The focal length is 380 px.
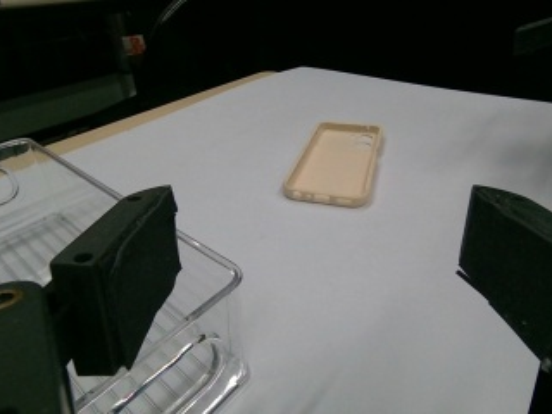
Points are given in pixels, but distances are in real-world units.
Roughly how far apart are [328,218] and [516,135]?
29.4 centimetres

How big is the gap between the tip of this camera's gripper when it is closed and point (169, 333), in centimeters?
8.5

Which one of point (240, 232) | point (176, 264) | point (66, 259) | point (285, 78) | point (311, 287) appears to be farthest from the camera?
point (285, 78)

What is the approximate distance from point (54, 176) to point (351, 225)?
0.240m

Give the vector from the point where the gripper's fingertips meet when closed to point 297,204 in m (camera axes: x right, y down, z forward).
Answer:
(0.005, -0.004, 0.234)

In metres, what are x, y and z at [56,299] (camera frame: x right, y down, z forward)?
(-0.040, 0.017, 0.070)

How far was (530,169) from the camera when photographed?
0.373 metres

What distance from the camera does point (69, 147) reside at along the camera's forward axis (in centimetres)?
52.3

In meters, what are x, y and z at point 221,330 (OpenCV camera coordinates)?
(-0.024, 0.056, 0.171)

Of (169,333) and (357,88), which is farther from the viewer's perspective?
(357,88)

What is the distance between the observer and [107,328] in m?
0.069

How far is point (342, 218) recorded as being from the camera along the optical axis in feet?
1.057

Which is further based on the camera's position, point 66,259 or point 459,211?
point 459,211

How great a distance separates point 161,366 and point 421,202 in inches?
10.44

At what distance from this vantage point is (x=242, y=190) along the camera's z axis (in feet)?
1.206

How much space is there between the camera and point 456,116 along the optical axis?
49.9 centimetres

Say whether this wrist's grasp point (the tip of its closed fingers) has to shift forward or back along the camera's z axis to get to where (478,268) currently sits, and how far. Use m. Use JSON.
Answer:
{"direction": "back", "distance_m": 0.020}

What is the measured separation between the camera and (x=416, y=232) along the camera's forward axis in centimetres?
30.2

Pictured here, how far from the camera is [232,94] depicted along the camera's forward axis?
0.622 meters

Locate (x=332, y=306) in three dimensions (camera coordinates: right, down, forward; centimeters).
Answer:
(3.7, 6.5, 24.3)

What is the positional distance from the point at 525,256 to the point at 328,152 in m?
0.359

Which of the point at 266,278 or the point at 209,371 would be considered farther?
the point at 266,278

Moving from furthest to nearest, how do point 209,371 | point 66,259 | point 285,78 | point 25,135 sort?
point 25,135 > point 285,78 > point 209,371 > point 66,259

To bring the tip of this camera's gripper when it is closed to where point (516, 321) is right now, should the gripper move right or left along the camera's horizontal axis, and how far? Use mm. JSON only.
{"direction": "right", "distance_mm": 37}

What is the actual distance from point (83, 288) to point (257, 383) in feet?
0.521

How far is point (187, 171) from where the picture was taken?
1.333 ft

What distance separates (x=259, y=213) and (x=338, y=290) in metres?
0.112
